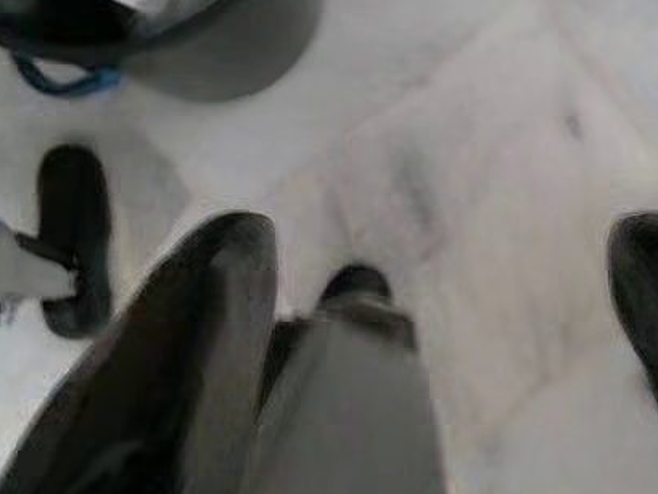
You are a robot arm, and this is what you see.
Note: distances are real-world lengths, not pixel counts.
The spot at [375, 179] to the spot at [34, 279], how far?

318 millimetres

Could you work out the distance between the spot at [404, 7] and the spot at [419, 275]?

268 millimetres

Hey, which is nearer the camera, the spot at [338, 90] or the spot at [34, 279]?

the spot at [34, 279]

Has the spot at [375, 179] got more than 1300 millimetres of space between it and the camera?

no

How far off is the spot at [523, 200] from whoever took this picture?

647 millimetres

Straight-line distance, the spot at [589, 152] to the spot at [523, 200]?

82 millimetres

